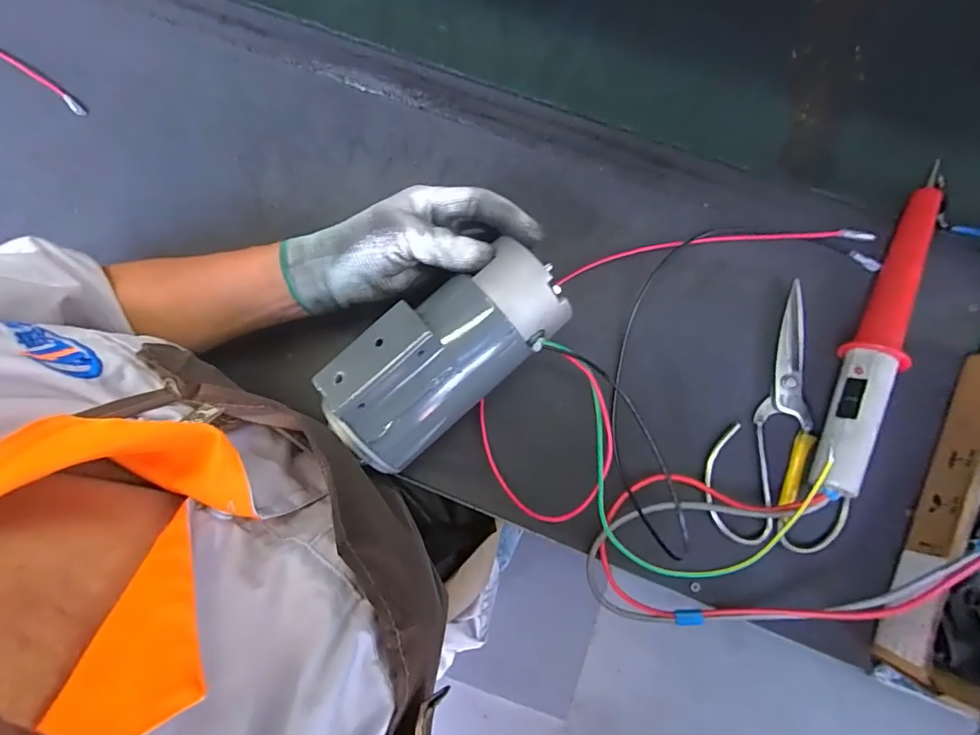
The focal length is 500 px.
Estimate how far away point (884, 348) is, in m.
0.359
